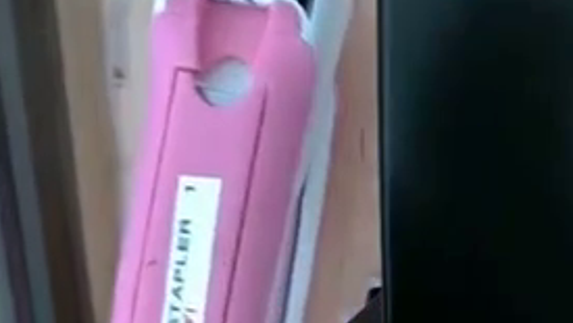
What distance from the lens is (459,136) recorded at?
0.068 m

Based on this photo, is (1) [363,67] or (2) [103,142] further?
(2) [103,142]

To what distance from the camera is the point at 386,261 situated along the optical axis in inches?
2.88

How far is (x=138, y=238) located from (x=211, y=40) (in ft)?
0.148

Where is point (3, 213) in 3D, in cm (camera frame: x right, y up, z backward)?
(-8.2, -1.6, -22.4)

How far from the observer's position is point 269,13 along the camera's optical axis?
149 millimetres

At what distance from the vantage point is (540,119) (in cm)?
6.5

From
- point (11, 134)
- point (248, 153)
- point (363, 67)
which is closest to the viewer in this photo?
point (248, 153)

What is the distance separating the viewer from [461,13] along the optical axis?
0.067 m

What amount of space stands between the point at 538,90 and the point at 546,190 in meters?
0.010

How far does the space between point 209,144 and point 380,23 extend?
83mm

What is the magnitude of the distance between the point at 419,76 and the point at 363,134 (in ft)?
0.431

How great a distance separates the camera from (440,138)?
0.226 ft

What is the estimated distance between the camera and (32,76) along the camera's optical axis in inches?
8.67

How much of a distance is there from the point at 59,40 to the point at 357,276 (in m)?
0.115

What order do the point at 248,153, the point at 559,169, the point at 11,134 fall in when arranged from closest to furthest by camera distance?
the point at 559,169 < the point at 248,153 < the point at 11,134

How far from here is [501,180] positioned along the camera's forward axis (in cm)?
6.7

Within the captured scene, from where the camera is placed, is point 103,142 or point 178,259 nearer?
point 178,259

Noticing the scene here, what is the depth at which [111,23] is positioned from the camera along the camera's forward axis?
0.221 m

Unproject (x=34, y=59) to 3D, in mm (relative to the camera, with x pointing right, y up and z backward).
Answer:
(-72, 29, -221)

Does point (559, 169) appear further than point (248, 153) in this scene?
No

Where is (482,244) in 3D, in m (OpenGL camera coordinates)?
(0.020, -0.009, -0.068)

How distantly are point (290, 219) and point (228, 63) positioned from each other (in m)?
0.037
